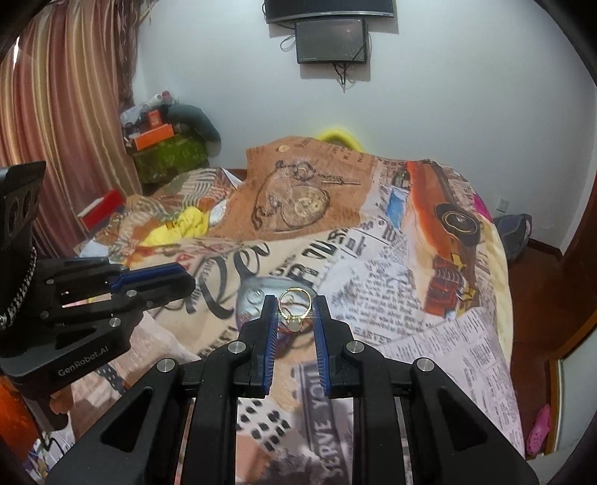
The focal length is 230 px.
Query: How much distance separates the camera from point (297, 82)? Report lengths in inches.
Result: 45.1 in
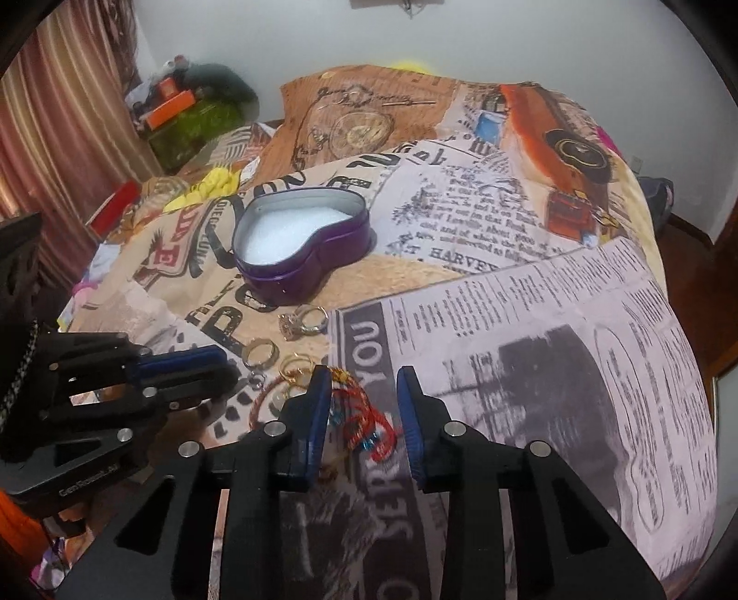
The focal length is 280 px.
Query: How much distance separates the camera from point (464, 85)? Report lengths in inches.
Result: 20.9 in
